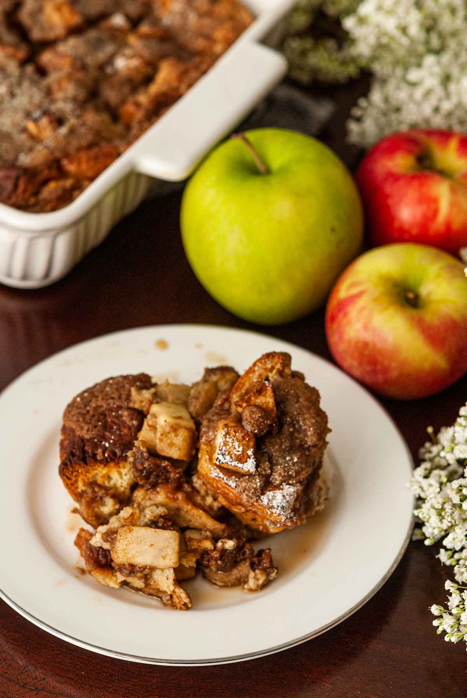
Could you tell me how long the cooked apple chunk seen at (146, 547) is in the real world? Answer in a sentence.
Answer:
The true length of the cooked apple chunk seen at (146, 547), not its pixel size, is 2.4 centimeters.
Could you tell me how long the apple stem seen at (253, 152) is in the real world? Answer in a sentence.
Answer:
The true length of the apple stem seen at (253, 152), not its pixel size, is 2.3 centimeters.
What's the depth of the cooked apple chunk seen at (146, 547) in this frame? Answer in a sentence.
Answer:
From the lens, the cooked apple chunk seen at (146, 547) is about 43.3 centimeters away.
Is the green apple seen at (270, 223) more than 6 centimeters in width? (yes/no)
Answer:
Yes.
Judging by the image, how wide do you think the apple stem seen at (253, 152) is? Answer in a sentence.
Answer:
The apple stem seen at (253, 152) has a width of 0.3 centimeters.
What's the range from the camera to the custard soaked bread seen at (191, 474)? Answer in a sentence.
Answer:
The image puts the custard soaked bread seen at (191, 474) at a depth of 45.7 centimeters.
